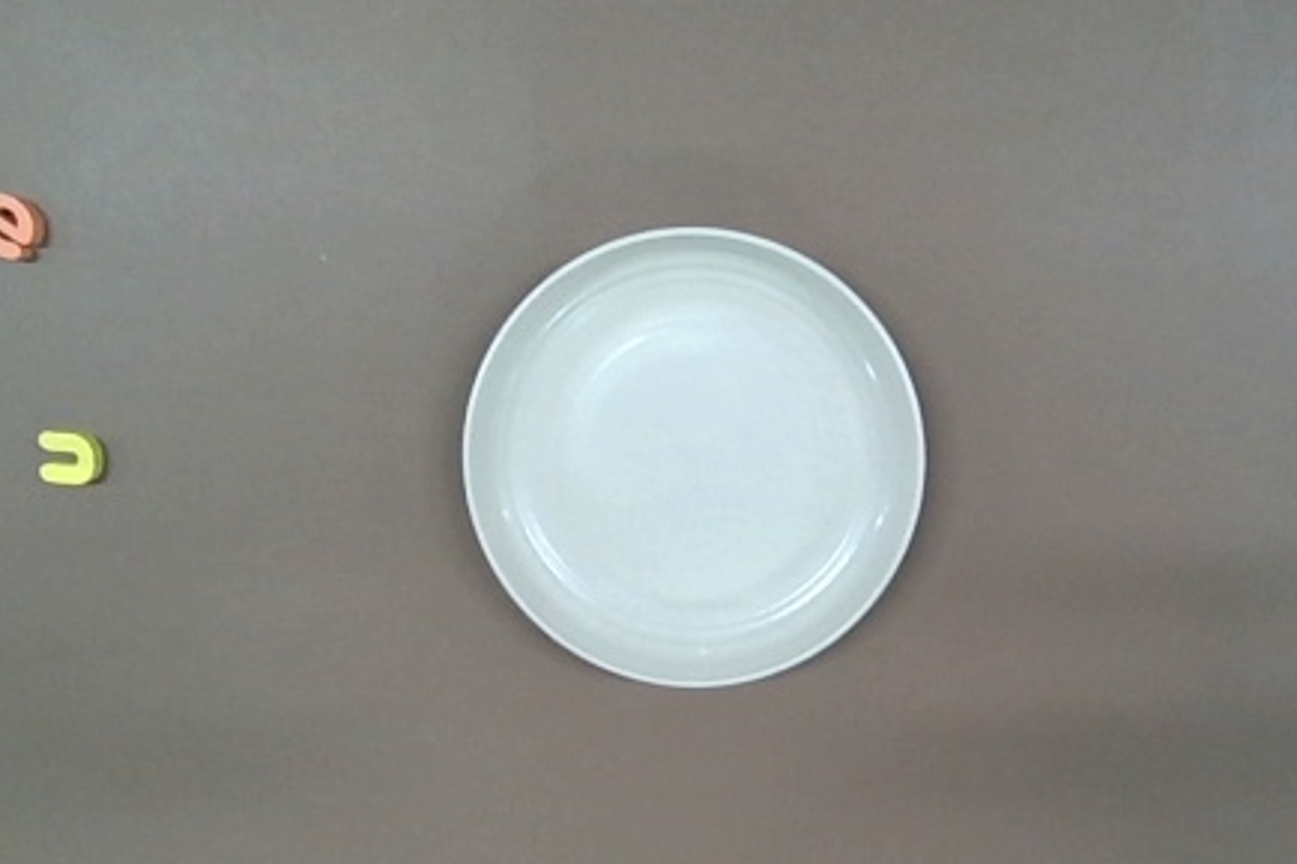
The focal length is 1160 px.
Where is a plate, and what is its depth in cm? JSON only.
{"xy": [697, 446], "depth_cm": 51.3}
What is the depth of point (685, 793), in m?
0.555
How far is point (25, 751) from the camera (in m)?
0.548
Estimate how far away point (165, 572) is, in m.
0.529
